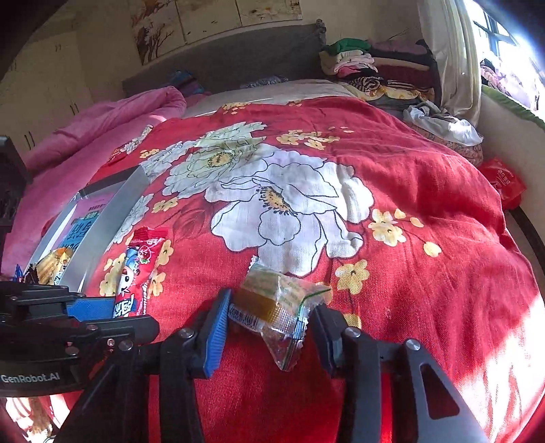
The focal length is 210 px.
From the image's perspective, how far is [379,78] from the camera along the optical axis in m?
0.967

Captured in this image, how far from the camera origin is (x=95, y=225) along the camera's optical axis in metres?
0.182

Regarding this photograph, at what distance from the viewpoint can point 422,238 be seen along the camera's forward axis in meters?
0.130

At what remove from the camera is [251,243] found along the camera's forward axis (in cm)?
14.9

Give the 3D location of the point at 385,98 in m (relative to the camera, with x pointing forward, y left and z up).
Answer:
(1.017, -0.775, 0.946)

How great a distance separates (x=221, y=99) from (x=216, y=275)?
1226 mm

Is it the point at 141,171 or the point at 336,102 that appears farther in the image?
the point at 336,102

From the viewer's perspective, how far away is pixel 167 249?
0.515ft

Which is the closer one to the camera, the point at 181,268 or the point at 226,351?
the point at 226,351

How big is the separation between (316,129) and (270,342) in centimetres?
32.6

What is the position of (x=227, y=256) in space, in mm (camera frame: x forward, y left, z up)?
(145, 30, -13)

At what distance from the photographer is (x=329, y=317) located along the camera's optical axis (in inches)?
3.42

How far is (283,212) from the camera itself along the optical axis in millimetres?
160

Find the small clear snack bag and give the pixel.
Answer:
(276, 303)

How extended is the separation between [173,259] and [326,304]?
11.6 centimetres

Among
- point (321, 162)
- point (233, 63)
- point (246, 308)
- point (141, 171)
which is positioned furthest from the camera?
point (233, 63)

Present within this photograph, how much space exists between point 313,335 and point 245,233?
0.293 ft

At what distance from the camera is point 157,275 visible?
0.144m
